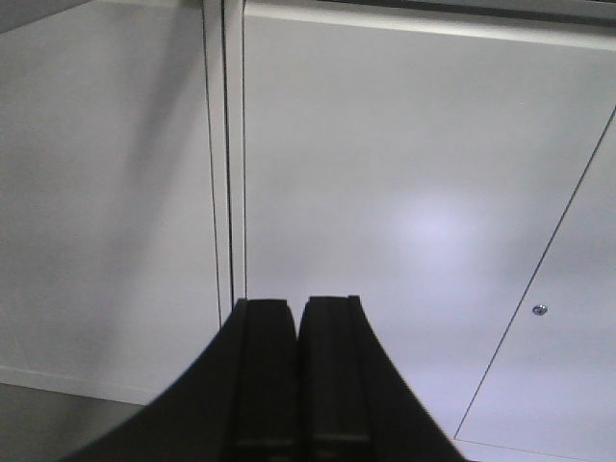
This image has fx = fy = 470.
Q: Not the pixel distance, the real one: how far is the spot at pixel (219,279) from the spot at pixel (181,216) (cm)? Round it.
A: 12 cm.
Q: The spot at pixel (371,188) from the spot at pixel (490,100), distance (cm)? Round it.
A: 18 cm.
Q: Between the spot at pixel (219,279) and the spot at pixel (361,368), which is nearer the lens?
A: The spot at pixel (361,368).
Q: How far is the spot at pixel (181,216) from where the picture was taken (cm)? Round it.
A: 72 cm.
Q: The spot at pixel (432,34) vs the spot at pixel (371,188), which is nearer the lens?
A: The spot at pixel (432,34).
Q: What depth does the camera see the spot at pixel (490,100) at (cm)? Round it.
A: 54 cm.
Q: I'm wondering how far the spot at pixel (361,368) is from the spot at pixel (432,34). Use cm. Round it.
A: 50 cm.
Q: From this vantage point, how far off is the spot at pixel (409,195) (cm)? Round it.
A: 63 cm.
